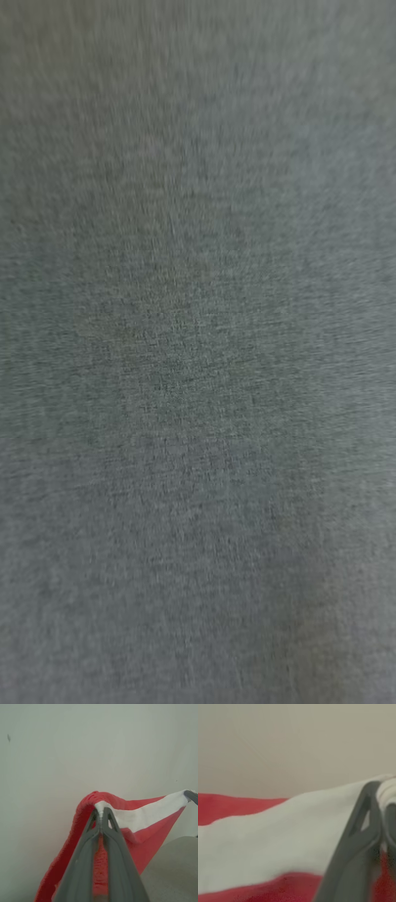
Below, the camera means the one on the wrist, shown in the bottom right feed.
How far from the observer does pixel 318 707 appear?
0.850 ft

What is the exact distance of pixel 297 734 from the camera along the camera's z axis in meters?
0.274

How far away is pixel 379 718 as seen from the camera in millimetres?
236

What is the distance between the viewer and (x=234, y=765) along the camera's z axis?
12.14 inches

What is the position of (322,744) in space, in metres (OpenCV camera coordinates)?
(0.022, -0.050, 0.266)

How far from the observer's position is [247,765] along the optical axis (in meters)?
0.302

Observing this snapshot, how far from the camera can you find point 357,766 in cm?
25.6

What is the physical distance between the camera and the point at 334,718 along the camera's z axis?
256 millimetres

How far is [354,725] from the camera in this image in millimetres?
248

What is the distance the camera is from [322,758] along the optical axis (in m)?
0.269
